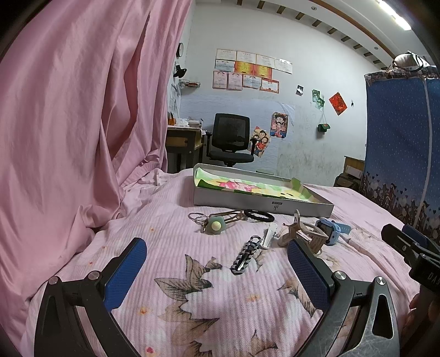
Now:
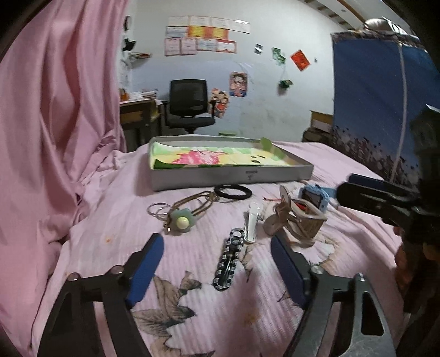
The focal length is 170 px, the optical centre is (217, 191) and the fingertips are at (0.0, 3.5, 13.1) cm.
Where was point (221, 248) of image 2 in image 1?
[242, 247]
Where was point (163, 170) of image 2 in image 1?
[205, 189]
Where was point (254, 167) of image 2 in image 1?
[280, 200]
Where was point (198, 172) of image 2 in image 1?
[233, 196]
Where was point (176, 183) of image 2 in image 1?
[214, 202]
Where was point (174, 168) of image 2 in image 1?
[214, 189]
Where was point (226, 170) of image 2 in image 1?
[256, 199]
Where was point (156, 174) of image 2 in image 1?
[198, 191]
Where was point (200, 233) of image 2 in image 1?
[228, 236]
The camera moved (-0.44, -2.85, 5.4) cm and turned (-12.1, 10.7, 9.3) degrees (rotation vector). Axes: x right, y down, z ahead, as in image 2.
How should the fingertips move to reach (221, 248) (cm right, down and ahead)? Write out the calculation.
Same point in image 1: (242, 247)
Lens distortion: small
With the camera's turn undone = (242, 247) rotated by (12.1, -10.7, -9.3) degrees = (215, 207)
Disparity in y = 207 - 248 = -41 px
Pixels from centre = 207 - 191 = 16 px
Depth = (focal length * move down - pixels from centre * move ahead) / disparity = (170 * (-2.85) - 16 * 5.4) / (-41) = (-484.5 - 86.4) / (-41) = -570.9 / (-41) = 13.9 cm
Right of the camera: about 0.4 cm
Down from the camera: about 4.9 cm
Offset = (right, down, depth) - fingertips = (0.4, 4.9, 13.9) - (0.0, 3.5, 13.1) = (0.4, 1.4, 0.8) cm
Between the fingers? maybe
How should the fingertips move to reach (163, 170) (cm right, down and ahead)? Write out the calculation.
Same point in image 1: (205, 189)
Lens distortion: small
With the camera's turn undone = (205, 189) rotated by (12.1, -10.7, -9.3) degrees = (168, 157)
Disparity in y = 157 - 170 = -13 px
Pixels from centre = 157 - 191 = -34 px
Depth = (focal length * move down - pixels from centre * move ahead) / disparity = (170 * (-2.85) - (-34) * 5.4) / (-13) = (-484.5 - (-183.6)) / (-13) = -300.9 / (-13) = 23.1 cm
Right of the camera: about -7.6 cm
Down from the camera: about -2.9 cm
Offset = (right, down, depth) - fingertips = (-7.6, -2.9, 23.1) - (0.0, 3.5, 13.1) = (-7.6, -6.4, 10.0) cm
Between the fingers? no
